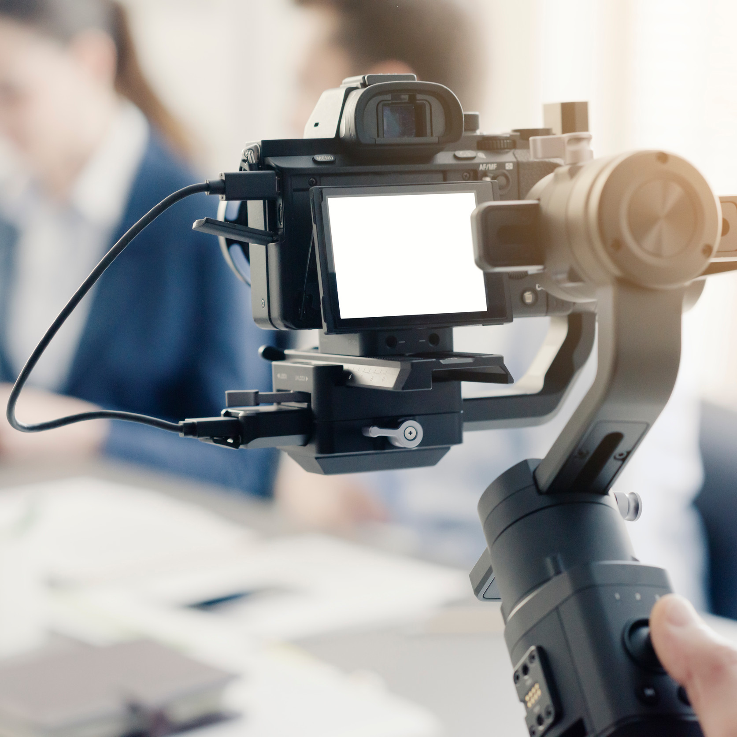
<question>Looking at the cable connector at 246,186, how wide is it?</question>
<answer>1.3 centimeters</answer>
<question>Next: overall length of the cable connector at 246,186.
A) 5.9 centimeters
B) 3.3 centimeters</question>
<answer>B</answer>
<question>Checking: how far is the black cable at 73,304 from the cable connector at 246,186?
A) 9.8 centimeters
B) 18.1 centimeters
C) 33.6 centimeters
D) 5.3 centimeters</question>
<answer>A</answer>
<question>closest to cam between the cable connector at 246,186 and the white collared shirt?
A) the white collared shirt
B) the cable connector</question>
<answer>B</answer>
